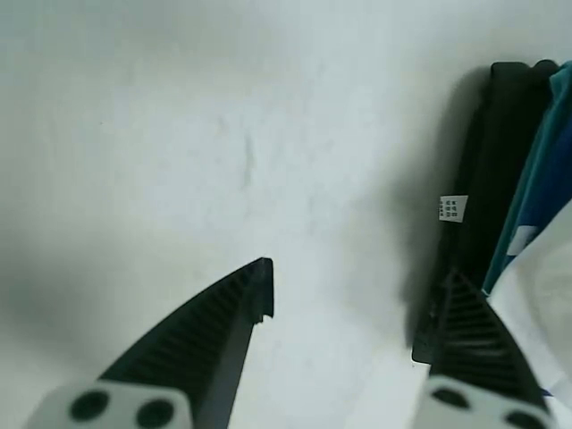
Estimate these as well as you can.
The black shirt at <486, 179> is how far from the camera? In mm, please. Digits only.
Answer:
200
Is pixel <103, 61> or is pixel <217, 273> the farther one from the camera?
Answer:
pixel <217, 273>
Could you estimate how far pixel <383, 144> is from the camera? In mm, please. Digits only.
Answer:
221
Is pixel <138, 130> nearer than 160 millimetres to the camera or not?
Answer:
no
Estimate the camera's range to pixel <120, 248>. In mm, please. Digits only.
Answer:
232
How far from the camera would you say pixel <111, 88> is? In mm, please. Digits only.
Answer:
209
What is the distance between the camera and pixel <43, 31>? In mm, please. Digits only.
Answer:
201
